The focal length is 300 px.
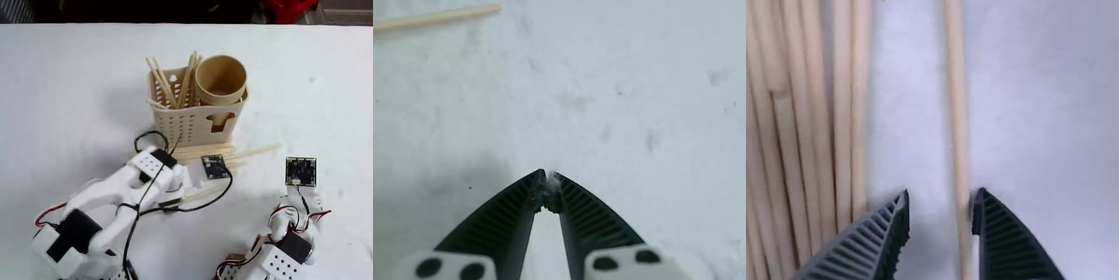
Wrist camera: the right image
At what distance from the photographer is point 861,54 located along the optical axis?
9.9 centimetres

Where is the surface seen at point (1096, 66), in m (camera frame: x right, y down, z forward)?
(0.055, -0.025, 0.106)

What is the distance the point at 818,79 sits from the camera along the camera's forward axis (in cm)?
10.1

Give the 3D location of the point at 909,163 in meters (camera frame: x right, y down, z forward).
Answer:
(-0.009, 0.009, 0.122)

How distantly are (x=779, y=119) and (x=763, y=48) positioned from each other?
0.024 m

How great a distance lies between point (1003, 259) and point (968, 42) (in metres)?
0.069

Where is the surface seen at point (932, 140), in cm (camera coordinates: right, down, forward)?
(0.0, 0.0, 11.8)

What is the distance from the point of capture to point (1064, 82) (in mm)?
108

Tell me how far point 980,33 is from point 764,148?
86mm

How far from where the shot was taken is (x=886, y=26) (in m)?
0.101

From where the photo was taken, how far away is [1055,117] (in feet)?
0.373

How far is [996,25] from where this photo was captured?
0.100m

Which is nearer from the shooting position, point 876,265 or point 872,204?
point 876,265

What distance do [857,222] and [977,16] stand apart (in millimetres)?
79

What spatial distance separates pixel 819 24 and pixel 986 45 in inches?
2.14

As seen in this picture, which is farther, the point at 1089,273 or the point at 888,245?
the point at 1089,273

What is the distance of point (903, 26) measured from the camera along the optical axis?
0.101 metres

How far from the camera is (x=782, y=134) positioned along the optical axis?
0.356 ft

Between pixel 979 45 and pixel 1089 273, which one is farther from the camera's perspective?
pixel 1089 273

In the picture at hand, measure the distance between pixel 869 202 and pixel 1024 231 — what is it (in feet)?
0.207

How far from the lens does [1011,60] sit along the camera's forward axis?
0.343 feet
